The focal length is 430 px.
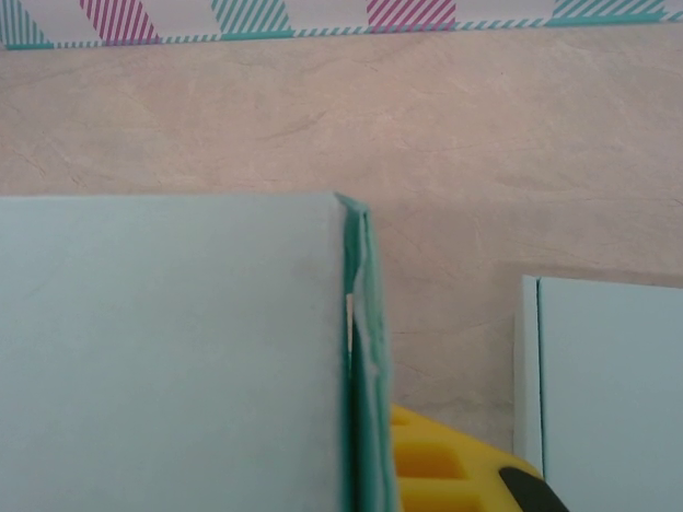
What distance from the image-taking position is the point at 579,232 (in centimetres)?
25.9

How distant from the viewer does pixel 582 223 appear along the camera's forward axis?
0.262 m

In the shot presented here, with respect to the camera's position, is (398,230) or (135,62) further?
(135,62)

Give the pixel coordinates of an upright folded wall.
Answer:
(377, 368)

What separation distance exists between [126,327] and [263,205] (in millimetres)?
26

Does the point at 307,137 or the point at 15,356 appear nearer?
the point at 15,356

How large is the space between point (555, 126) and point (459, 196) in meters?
0.095

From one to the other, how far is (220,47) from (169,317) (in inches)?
18.69

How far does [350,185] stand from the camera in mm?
313

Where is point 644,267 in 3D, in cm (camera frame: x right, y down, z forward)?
(16.9, 0.6, 23.9)

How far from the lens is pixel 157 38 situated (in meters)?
0.521

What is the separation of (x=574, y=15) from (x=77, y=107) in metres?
0.496

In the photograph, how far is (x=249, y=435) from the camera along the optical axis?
5.2 centimetres

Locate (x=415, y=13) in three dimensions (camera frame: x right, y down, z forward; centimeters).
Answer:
(7.3, -24.1, 42.6)

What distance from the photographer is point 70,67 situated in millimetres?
497

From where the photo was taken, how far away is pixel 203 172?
35.1 centimetres

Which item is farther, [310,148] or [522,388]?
[310,148]

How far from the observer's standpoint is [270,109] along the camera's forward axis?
38.2cm
